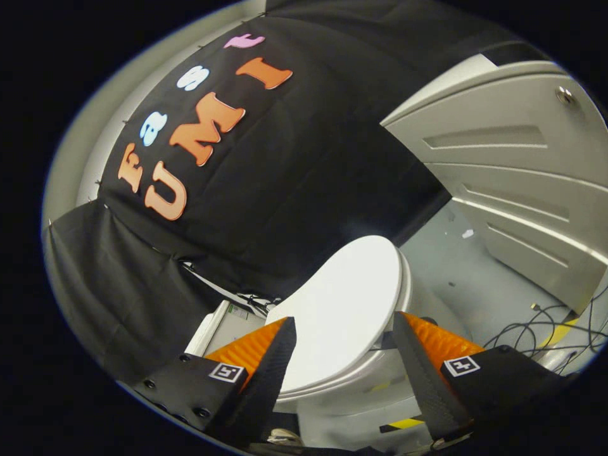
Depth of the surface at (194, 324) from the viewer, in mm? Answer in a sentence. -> Seen from the camera, the surface at (194, 324) lies at a depth of 1020 millimetres.
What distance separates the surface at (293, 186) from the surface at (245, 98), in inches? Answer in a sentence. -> The Euclidean distance from the surface at (293, 186) to the surface at (245, 98) measures 24.8 inches.
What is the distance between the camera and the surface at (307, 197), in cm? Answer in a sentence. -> The surface at (307, 197) is at a depth of 111.2 centimetres.
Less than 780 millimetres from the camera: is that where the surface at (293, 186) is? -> no
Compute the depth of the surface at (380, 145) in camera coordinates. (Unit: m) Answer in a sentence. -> From where the picture was taken, the surface at (380, 145) is about 0.917 metres away.
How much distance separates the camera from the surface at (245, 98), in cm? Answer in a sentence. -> The surface at (245, 98) has a depth from the camera of 79.6 centimetres.
